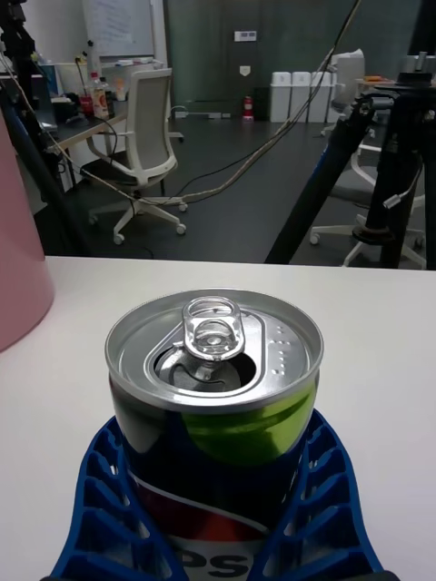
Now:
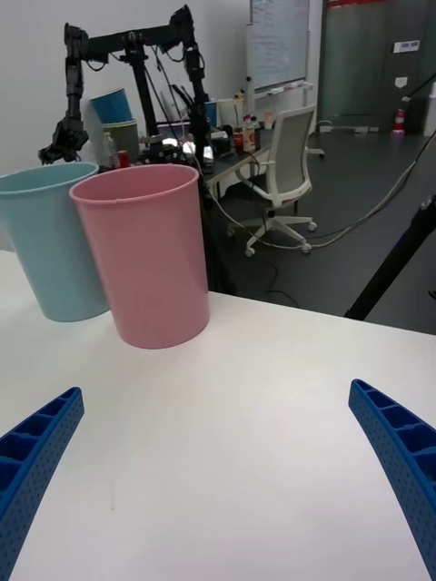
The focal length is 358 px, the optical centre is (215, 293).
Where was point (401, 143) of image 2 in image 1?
[252, 129]
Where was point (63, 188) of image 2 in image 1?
out of view
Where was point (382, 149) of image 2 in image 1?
[237, 133]
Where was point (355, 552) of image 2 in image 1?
out of view
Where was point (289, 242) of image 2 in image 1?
[161, 224]
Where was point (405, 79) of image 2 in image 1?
[248, 68]
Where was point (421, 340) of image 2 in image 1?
[412, 277]
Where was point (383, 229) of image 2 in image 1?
[252, 204]
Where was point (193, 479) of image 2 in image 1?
out of view
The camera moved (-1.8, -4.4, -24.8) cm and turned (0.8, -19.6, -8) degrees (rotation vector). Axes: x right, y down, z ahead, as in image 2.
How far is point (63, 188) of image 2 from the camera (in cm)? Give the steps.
Same point in image 1: out of view, so can't triangulate
Depth ≈ 48.3 cm
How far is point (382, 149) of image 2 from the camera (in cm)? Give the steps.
Same point in image 1: (237, 133)
Lens distortion: small
Corrected for the turn = (237, 133) rotated by (-0.8, 19.6, 8) degrees = (392, 138)
Shift in y = 138 - 149 = -11 px
Pixels from centre = 138 - 293 = -155 px
Depth = (focal length × move down - pixels from centre × move ahead) / shift = (358 × (-4.4) - (-155) × (-24.8)) / (-11) = (-1575.2 - 3844) / (-11) = -5419.2 / (-11) = 492.7 cm
